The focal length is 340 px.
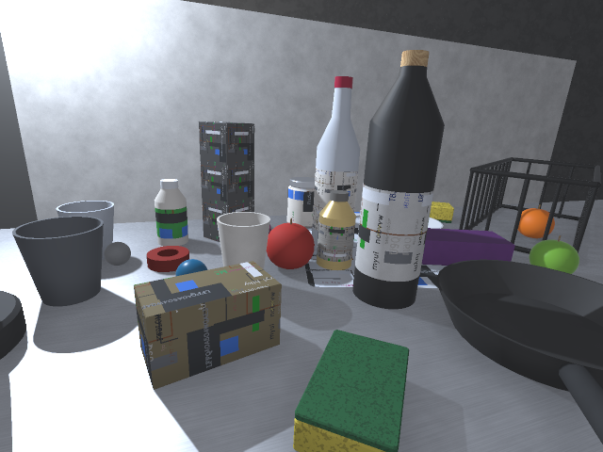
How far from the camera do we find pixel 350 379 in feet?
0.881

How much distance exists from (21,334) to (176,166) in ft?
2.441

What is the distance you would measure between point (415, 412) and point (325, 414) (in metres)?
0.096

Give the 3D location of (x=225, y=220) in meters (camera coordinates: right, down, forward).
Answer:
(-0.106, -0.007, 0.473)

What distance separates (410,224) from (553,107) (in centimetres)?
150.3

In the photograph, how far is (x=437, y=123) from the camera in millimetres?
379

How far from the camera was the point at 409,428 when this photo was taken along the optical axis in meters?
0.269

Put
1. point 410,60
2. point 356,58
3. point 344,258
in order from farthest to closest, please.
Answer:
point 356,58, point 344,258, point 410,60

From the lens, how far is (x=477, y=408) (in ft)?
0.958

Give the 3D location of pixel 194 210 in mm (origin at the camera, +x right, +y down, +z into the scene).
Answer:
(-342, -50, 1079)

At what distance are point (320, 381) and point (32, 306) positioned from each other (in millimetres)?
371

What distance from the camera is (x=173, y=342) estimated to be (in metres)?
0.292

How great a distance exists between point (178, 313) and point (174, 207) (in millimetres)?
348

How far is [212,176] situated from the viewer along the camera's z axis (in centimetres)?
61.5

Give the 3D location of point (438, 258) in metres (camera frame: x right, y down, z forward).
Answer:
(0.237, 0.056, 0.584)

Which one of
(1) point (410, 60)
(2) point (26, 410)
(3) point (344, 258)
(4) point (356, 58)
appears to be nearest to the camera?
(2) point (26, 410)

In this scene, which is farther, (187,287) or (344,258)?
(344,258)

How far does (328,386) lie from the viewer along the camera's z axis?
261 millimetres

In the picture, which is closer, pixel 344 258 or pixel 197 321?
pixel 197 321

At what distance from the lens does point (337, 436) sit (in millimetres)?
228

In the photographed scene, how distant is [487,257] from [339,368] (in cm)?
42.3

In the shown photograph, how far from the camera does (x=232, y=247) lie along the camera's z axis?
436 millimetres
